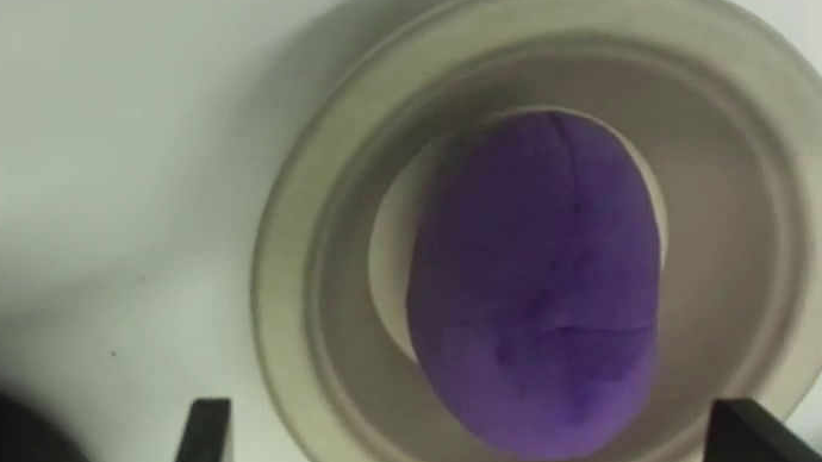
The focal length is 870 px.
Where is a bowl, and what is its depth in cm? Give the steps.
Location: (629, 51)
Edges: (314, 461), (792, 49)
Size in pixels = sqrt((792 - 314)^2 + (461 - 49)^2) = 631 px
True size ≈ 16.0 cm
Depth = focal length * true size / size in pixels = 870 * 16.0 / 631 = 22.1 cm
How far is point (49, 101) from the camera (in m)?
0.24
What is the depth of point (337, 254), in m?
0.24
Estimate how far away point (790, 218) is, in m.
0.23
